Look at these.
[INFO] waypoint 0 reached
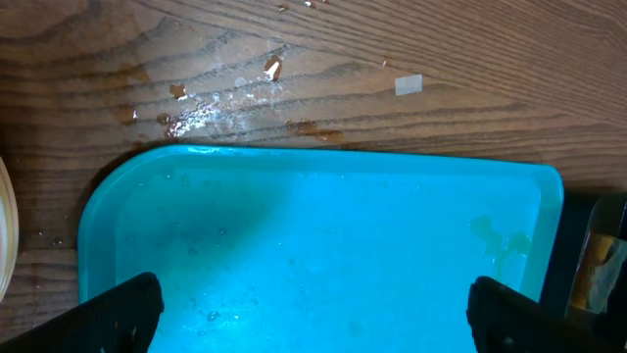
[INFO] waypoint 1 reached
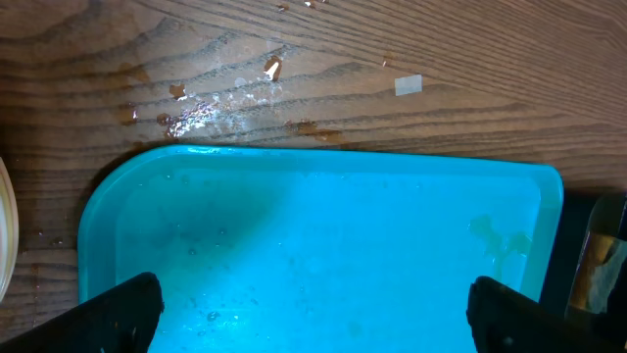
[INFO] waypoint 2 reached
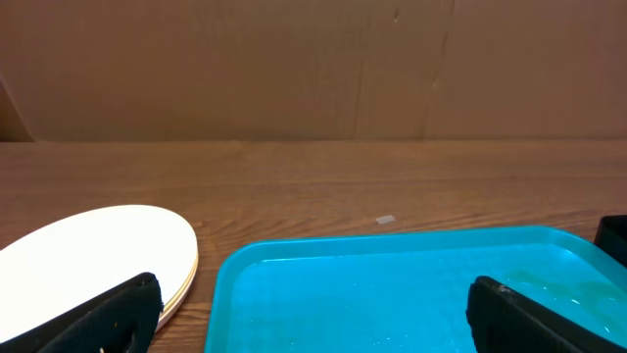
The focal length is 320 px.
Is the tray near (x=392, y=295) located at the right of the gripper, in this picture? yes
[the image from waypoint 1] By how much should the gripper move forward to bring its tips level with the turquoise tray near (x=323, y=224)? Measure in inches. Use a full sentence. The gripper's remaining advance to be level with the turquoise tray near (x=323, y=224) is 4.5 inches.
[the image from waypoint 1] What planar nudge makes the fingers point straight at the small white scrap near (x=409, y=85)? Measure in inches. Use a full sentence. Along its own axes, the gripper should go toward the small white scrap near (x=409, y=85) by 2.7 inches to the right and 1.2 inches up.
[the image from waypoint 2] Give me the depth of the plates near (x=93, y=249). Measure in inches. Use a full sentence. Relative to the camera, the plates near (x=93, y=249) sit at a depth of 12.8 inches.
